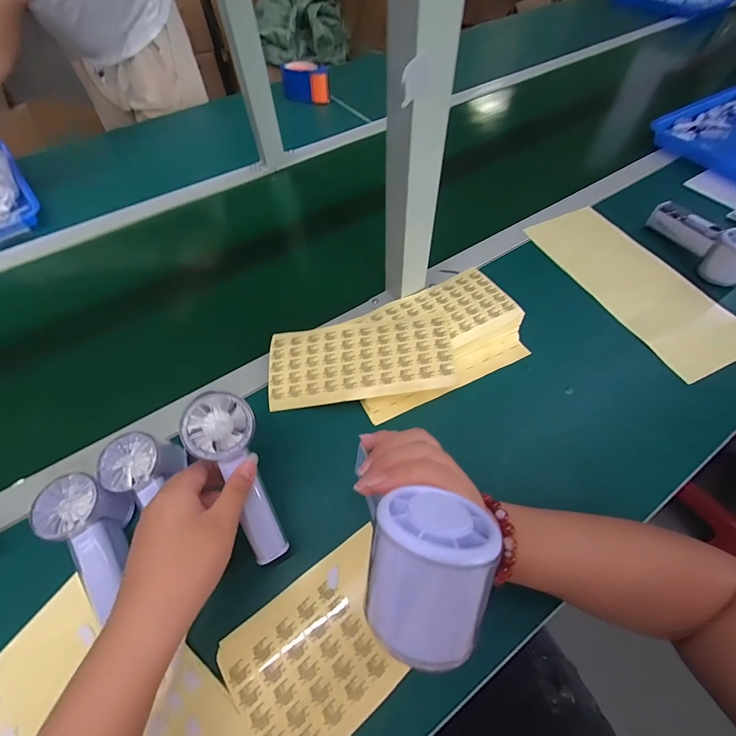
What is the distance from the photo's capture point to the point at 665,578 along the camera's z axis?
0.852 ft

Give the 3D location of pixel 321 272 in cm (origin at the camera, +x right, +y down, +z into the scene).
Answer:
(-11.9, -24.2, 90.0)

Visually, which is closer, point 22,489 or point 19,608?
point 19,608

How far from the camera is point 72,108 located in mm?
1467

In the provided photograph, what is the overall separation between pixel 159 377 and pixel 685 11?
202.8cm

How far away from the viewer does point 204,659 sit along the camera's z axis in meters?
0.294

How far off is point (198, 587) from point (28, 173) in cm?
114.6

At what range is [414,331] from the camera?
0.419m

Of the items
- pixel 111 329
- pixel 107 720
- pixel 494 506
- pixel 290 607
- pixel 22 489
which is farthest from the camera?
pixel 111 329

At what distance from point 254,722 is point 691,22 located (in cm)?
193.9

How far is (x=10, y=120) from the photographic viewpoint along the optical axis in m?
1.390

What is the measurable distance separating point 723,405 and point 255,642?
60.1cm

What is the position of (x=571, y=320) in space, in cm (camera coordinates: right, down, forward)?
(31.1, -7.3, 54.3)

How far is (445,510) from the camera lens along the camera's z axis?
0.172 meters

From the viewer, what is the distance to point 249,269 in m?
0.997

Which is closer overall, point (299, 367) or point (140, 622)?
point (140, 622)

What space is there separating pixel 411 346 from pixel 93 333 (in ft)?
3.361

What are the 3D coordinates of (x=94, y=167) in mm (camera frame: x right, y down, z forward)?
(-739, -541, 954)

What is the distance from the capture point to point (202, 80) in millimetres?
1091

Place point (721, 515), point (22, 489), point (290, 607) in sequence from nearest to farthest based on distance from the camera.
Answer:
1. point (290, 607)
2. point (22, 489)
3. point (721, 515)

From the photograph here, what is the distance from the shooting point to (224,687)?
28.0 centimetres

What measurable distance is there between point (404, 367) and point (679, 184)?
0.644 m

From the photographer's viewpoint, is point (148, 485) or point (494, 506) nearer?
point (494, 506)
